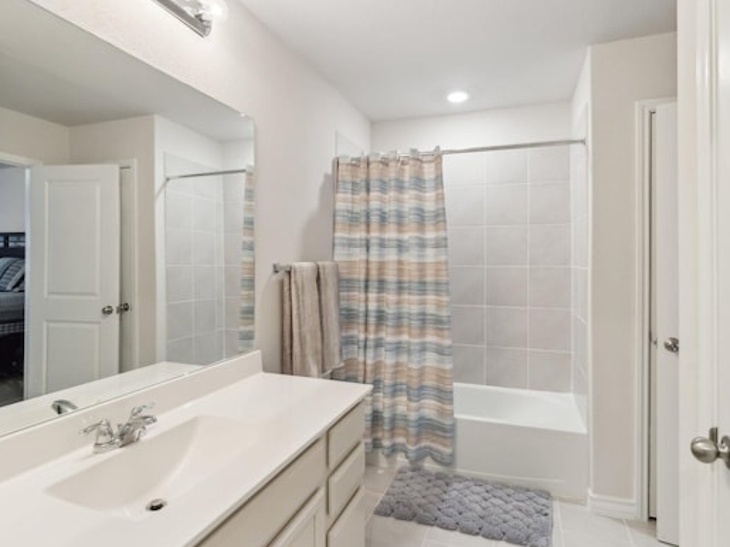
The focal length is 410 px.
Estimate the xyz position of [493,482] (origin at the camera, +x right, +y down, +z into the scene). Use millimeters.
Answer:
(722, 1171, 2323)

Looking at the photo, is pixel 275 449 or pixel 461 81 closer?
pixel 275 449

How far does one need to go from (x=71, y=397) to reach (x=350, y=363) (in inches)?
64.2

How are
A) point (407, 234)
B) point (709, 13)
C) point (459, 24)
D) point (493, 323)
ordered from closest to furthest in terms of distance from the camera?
point (709, 13)
point (459, 24)
point (407, 234)
point (493, 323)

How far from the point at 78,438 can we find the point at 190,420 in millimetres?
294

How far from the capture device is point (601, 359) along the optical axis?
2083 mm

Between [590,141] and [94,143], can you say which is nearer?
[94,143]

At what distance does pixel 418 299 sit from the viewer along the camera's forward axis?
7.90 feet

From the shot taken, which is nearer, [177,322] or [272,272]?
[177,322]

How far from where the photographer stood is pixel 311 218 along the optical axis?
2.34 m

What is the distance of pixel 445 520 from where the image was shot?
199 centimetres

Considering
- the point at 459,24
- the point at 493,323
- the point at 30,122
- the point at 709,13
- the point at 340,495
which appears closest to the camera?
the point at 709,13

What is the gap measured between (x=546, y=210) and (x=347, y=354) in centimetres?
172

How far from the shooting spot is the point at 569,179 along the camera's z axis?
284 cm

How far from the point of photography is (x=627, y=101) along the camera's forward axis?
2.01 meters

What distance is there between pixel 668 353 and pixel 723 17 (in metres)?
1.55

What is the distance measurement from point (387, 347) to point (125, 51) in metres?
1.88

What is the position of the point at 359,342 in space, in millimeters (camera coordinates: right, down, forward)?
(-36, 421, 2524)

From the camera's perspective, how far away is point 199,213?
1.54 meters

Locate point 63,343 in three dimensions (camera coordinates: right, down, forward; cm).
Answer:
(-80, 19, 108)

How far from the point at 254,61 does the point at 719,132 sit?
1714 mm

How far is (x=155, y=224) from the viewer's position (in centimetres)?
134

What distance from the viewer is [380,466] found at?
2529mm
